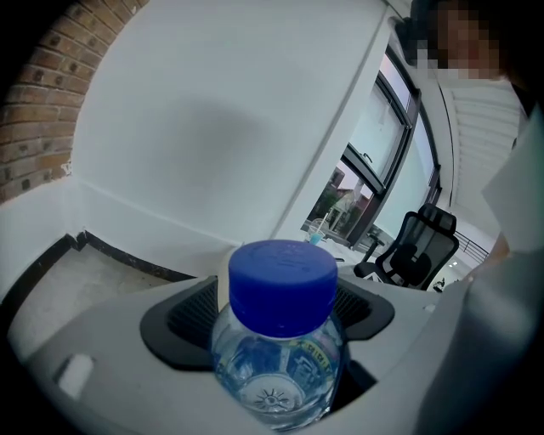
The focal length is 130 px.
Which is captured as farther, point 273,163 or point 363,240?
point 363,240

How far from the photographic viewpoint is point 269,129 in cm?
37.7

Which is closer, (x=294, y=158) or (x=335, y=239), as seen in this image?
(x=294, y=158)

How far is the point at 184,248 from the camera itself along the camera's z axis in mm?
464

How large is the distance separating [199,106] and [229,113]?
0.102 metres

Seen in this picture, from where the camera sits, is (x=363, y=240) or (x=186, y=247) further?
(x=363, y=240)

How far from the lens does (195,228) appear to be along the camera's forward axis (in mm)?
452

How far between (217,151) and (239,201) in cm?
18.7

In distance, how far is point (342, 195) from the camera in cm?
97.2

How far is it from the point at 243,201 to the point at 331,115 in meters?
0.477

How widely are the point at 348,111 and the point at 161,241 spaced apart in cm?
91.8

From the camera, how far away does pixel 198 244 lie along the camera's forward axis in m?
0.473

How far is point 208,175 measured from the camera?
1.291 ft

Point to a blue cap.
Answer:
(283, 284)

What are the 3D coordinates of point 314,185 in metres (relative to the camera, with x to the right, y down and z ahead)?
(0.169, -0.117, 0.476)

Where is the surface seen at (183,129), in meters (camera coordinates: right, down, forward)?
(-0.276, -0.274, 0.314)

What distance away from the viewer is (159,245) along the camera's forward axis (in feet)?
1.410

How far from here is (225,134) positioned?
1.164ft
